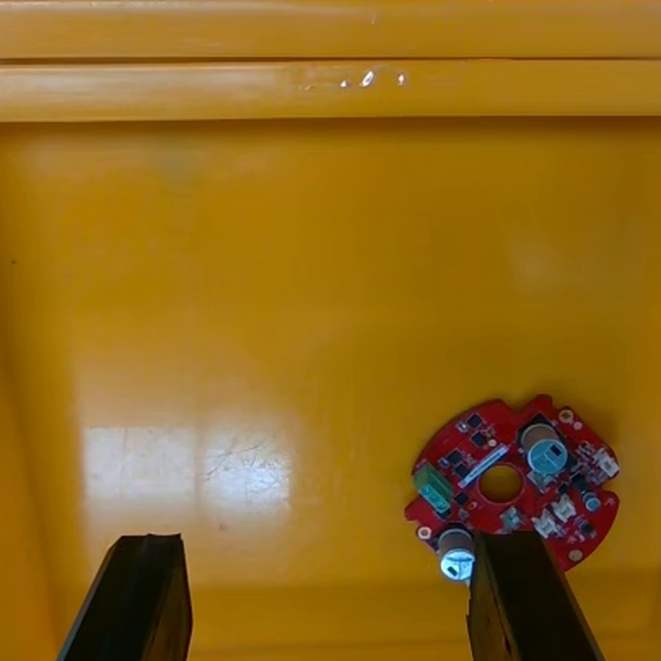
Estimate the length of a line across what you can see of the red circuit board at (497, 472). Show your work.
Physical size ≈ 8.8 cm
Edges: (418, 459), (615, 493)
Size in pixels = √((615 − 418)² + (493 − 459)²) = 200 px
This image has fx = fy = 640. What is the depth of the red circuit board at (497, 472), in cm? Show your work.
Depth = focal length × physical size / size in pixels = 640 × 8.8 / 200 = 28.2 cm
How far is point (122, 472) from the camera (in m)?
0.285
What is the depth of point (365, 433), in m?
0.282
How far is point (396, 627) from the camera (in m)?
0.319
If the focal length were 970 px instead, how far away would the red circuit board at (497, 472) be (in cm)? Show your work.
Depth = focal length × physical size / size in pixels = 970 × 8.8 / 200 = 42.7 cm
